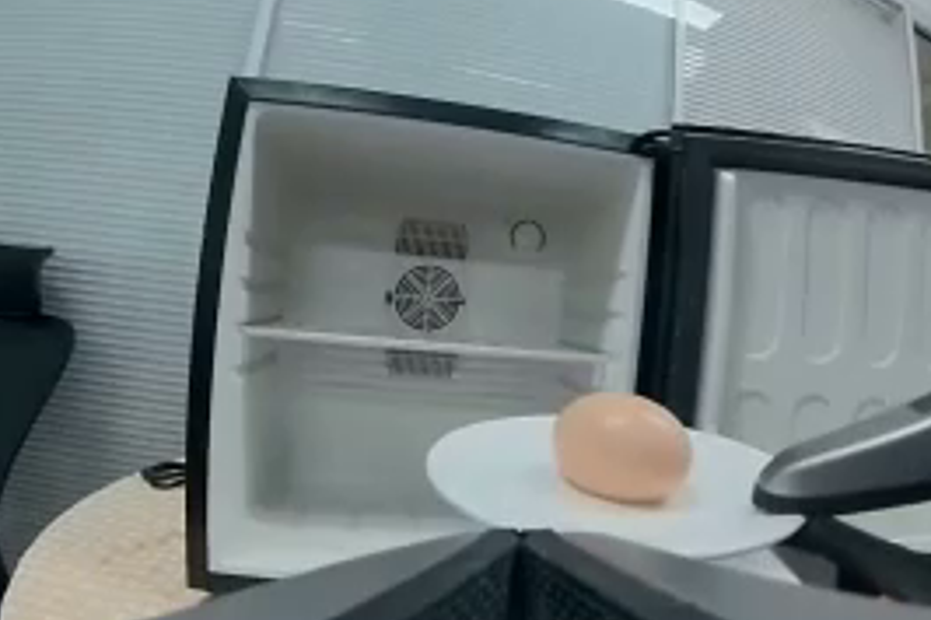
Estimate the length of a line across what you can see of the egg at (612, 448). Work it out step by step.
True size ≈ 5.0 cm
Opposite edges: (554, 448), (691, 448)
Size in pixels = 691 − 554 = 137 px
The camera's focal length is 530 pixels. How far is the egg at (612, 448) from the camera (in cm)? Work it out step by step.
Depth = focal length × true size ÷ size in pixels = 530 × 5.0 ÷ 137 = 19.3 cm
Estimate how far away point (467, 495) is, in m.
0.162
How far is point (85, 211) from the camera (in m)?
1.034
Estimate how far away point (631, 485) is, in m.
0.175
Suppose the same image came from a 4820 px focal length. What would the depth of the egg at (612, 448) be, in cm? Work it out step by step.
Depth = focal length × true size ÷ size in pixels = 4820 × 5.0 ÷ 137 = 175.9 cm
